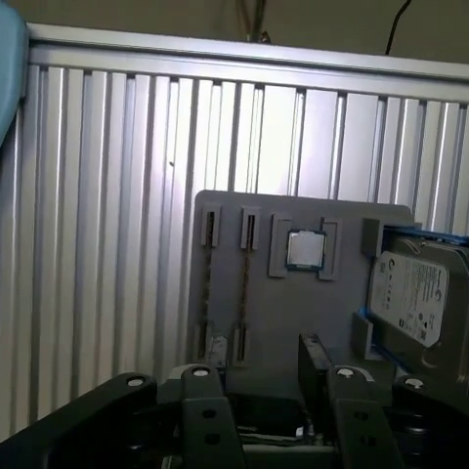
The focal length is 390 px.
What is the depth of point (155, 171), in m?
0.363
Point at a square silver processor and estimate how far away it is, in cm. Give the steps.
Location: (306, 243)
Endpoints: (304, 269), (307, 231)
Apparent size = √((307 − 304)² + (269 − 231)²) = 38 px
True size ≈ 3.5 cm
Distance = focal length × true size / apparent size = 390 × 3.5 / 38 = 35.9 cm
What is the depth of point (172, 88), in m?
0.358
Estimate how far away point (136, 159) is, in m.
0.362
